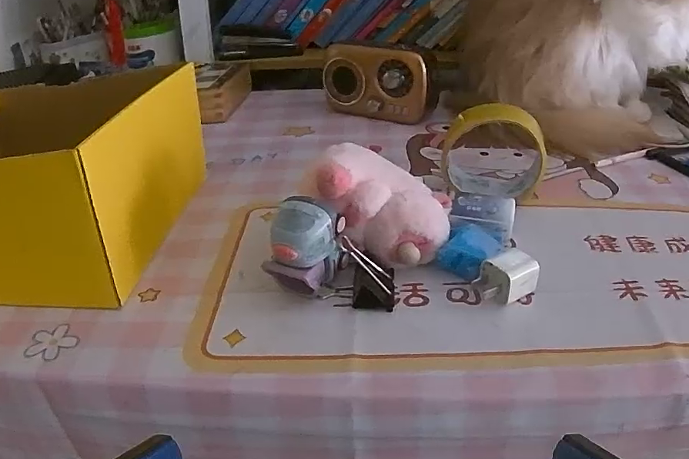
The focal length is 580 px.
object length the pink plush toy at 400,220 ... 10.1 centimetres
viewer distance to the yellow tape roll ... 44.1 centimetres
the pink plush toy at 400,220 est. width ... 5.9 centimetres
